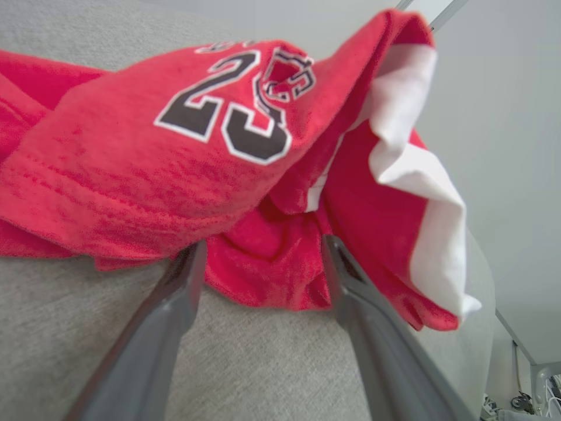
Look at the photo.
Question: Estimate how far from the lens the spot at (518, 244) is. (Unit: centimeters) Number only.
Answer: 80.6

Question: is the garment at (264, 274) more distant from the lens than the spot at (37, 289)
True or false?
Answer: true

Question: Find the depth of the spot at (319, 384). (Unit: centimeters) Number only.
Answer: 15.9

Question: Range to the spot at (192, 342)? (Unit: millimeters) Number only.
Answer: 123

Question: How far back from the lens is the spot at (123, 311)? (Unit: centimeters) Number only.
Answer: 11.1

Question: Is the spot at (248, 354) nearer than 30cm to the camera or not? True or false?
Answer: true

